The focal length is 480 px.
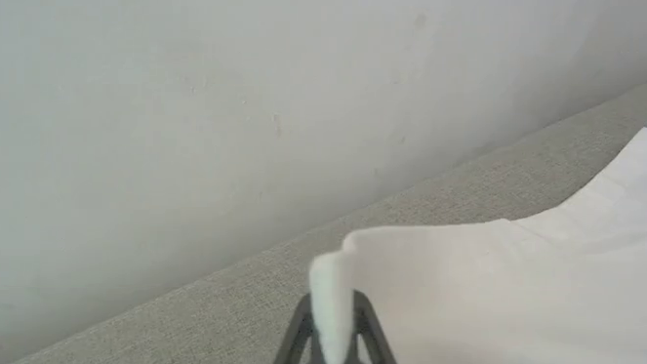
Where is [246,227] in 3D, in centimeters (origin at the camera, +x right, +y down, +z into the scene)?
(-6.5, 4.0, 41.5)

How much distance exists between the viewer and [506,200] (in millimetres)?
315

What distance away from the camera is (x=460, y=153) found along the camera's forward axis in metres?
0.484

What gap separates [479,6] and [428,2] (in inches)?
1.89

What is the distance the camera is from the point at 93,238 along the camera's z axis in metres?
0.355

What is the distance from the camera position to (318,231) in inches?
12.12

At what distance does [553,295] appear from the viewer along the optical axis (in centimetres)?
24.1

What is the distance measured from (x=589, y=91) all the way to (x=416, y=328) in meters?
0.415

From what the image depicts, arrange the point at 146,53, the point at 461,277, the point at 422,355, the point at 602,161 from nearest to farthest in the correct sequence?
the point at 422,355
the point at 461,277
the point at 146,53
the point at 602,161

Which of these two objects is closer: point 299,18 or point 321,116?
point 299,18

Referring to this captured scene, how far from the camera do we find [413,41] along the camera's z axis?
1.201ft

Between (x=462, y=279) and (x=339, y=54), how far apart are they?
7.07 inches

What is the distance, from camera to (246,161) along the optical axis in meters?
0.373

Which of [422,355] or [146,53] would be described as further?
[146,53]

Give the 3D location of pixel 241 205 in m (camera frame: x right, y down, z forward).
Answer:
(-0.067, 0.020, 0.397)

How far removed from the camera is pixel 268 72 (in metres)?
0.330

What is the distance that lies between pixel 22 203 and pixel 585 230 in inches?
13.82

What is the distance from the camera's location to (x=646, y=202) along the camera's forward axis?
0.297 meters

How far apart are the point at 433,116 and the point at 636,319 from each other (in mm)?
248

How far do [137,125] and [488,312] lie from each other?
23.7 centimetres

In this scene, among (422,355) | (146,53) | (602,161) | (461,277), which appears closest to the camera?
(422,355)

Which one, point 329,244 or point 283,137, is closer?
point 329,244

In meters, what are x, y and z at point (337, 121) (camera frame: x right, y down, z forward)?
(0.011, -0.046, 0.386)
